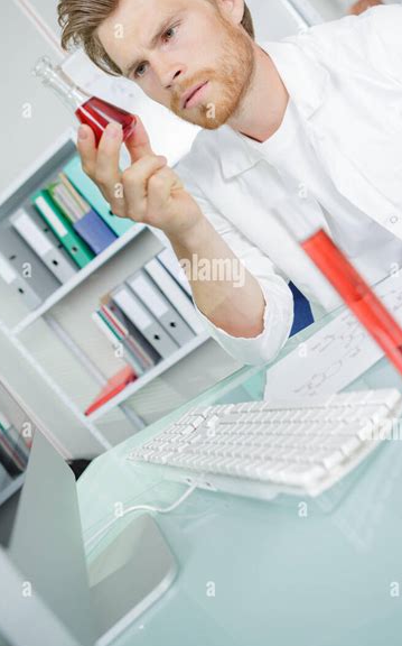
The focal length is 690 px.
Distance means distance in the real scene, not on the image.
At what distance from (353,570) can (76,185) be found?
77.8 inches

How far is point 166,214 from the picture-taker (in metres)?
0.90

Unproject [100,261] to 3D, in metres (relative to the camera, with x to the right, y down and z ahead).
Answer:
(-0.35, -0.21, 2.42)

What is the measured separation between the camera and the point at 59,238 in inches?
95.2

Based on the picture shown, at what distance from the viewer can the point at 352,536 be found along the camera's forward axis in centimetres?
57

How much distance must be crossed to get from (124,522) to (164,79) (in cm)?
77

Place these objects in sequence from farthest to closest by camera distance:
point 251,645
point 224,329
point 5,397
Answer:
point 224,329 → point 5,397 → point 251,645

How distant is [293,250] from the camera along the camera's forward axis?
53.2 inches

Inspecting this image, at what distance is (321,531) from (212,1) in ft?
3.55

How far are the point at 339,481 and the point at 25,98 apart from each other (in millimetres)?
2468

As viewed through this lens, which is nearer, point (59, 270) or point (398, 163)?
point (398, 163)

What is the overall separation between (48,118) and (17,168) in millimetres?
240

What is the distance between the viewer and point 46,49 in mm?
2697

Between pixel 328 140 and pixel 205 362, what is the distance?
1.50 metres

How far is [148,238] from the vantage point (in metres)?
2.58

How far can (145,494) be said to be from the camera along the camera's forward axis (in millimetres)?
869

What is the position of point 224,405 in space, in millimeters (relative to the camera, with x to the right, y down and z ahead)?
(31, 107, 905)

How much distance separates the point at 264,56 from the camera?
1323 mm

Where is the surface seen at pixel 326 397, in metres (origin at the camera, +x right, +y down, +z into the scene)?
(0.13, 0.08, 0.71)

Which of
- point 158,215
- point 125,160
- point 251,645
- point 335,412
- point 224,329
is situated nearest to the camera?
point 251,645

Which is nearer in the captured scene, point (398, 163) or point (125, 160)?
point (398, 163)

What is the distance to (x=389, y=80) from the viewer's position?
3.95ft

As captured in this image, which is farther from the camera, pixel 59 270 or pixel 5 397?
pixel 59 270
